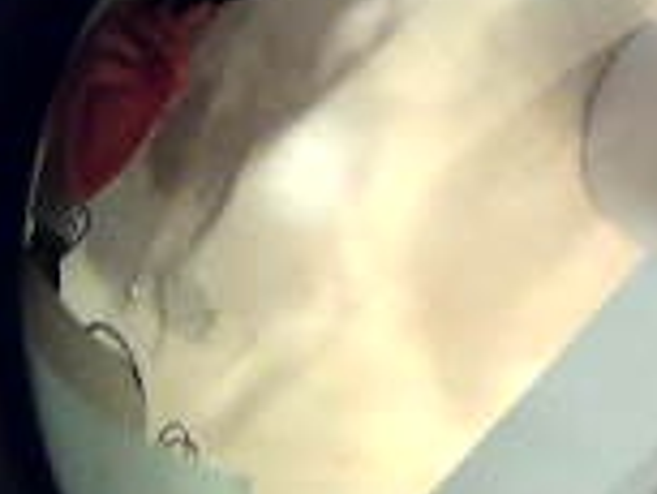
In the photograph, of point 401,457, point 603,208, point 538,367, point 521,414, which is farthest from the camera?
point 521,414

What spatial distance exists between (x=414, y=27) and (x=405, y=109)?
0.118 ft

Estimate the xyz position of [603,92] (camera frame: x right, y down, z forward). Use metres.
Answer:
(0.126, -0.092, 0.124)

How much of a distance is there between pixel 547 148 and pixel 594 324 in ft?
2.11

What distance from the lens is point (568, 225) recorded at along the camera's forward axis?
173 mm

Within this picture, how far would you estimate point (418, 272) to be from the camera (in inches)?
7.39

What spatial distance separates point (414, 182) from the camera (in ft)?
0.54

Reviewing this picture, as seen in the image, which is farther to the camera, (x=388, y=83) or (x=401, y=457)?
(x=401, y=457)

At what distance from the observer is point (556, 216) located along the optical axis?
17.0cm

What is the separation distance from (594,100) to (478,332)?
172 mm

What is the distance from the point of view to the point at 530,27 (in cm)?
12.5

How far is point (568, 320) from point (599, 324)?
509 millimetres

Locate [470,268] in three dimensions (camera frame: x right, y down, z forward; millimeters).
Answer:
(81, 12, 187)

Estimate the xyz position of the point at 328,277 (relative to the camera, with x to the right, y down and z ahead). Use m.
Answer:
(0.000, 0.015, 0.187)

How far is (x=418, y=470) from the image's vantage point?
11.34 inches

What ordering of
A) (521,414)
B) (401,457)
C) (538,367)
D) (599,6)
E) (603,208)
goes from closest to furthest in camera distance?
(599,6)
(603,208)
(538,367)
(401,457)
(521,414)

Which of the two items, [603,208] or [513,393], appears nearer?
[603,208]

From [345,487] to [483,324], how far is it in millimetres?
207

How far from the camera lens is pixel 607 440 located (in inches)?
16.65

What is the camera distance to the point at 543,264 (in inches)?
7.36

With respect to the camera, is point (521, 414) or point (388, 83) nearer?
point (388, 83)

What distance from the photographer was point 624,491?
0.35m

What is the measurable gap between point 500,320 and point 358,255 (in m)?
0.11
